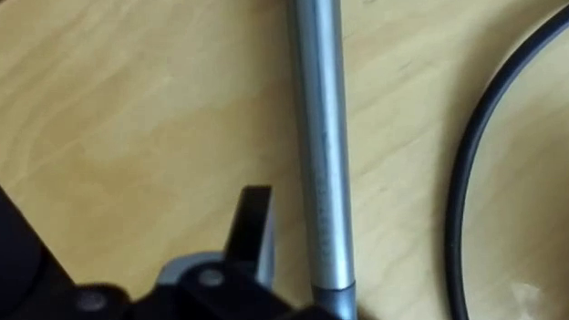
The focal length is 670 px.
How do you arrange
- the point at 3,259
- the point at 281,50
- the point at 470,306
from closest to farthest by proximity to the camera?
the point at 281,50, the point at 470,306, the point at 3,259

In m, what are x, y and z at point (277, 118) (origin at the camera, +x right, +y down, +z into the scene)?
(-0.003, -0.018, 0.285)

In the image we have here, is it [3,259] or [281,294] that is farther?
[3,259]

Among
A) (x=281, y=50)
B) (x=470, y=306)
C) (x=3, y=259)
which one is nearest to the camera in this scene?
(x=281, y=50)

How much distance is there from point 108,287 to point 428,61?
7.70 inches

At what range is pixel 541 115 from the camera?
281 mm

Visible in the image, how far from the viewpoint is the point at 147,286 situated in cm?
30.5

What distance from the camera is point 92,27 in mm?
280

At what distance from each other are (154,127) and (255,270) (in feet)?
0.56

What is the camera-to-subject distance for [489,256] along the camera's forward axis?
0.30 m

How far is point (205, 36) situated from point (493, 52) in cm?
12.1

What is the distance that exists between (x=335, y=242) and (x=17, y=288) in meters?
0.94

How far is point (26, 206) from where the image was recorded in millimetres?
298

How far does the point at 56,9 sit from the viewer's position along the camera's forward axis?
0.916ft

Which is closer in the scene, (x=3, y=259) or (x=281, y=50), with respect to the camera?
(x=281, y=50)

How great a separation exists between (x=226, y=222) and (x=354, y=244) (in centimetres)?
5.7

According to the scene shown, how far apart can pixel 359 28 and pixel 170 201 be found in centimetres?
11.0

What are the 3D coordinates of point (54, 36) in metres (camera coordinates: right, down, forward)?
(-0.095, -0.052, 0.282)

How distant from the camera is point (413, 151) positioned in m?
0.29

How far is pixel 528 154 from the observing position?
285 mm

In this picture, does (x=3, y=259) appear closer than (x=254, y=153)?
No

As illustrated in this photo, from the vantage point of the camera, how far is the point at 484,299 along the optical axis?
0.30 m

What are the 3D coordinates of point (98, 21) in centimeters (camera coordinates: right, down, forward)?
(-7.7, -5.7, 28.0)
